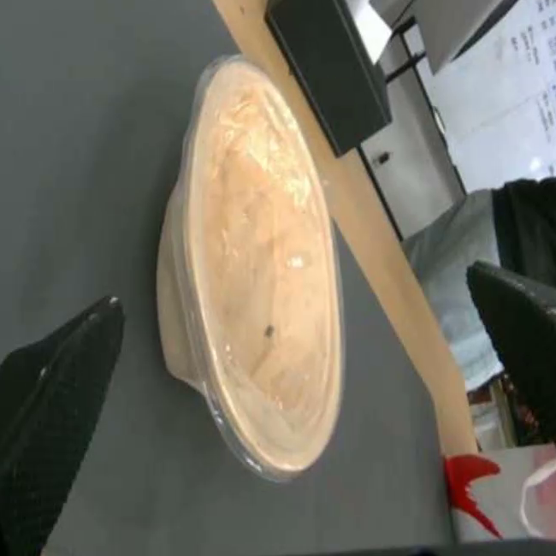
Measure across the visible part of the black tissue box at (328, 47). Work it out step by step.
Real size ≈ 9.6 cm
Opposite edges: (290, 64), (359, 34)
Size in pixels = √((359 − 290)² + (64 − 34)²) = 75 px
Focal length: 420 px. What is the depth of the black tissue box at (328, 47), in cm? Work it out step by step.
Depth = focal length × real size / size in pixels = 420 × 9.6 / 75 = 53.8 cm
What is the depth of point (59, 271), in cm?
19.2
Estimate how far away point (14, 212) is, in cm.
18.2
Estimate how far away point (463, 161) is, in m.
2.698
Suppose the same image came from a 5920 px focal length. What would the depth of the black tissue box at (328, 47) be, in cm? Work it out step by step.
Depth = focal length × real size / size in pixels = 5920 × 9.6 / 75 = 757.8 cm
